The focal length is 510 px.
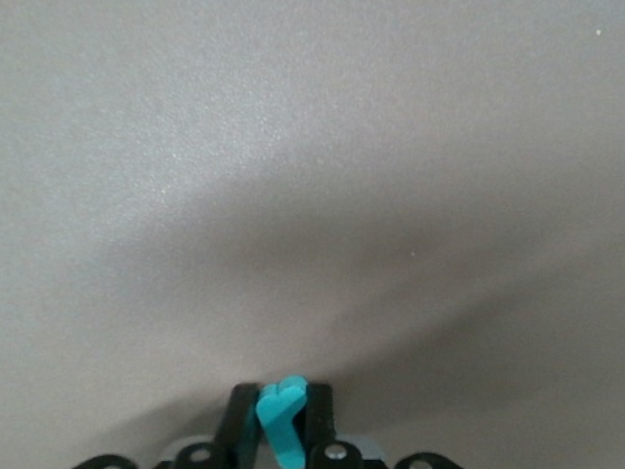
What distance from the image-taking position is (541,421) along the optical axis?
16.5cm

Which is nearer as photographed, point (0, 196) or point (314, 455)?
point (314, 455)

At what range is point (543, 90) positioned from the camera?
15.5cm

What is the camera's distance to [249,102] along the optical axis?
151 millimetres

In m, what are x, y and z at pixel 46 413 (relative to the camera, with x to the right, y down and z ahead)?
(-0.083, 0.056, 0.158)

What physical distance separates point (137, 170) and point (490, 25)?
0.116 meters

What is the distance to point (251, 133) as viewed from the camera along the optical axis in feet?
0.499

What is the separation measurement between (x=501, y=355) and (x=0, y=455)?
161 millimetres

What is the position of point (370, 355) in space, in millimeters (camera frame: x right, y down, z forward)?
(18, 38, 160)

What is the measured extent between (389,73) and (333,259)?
0.195 feet

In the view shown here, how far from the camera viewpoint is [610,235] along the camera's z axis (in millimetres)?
160

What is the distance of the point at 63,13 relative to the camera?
14.6 centimetres

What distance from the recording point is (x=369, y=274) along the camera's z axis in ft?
0.517

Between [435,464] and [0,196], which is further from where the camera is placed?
[0,196]

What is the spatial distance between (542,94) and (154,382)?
15.0 cm

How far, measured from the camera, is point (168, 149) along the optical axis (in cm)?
15.1

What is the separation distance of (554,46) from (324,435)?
0.436ft

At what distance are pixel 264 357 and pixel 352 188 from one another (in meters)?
0.059

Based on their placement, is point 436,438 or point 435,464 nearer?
point 435,464

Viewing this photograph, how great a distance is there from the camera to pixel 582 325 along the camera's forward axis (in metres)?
0.162

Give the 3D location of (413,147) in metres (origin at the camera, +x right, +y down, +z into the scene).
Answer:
(0.031, -0.027, 0.155)
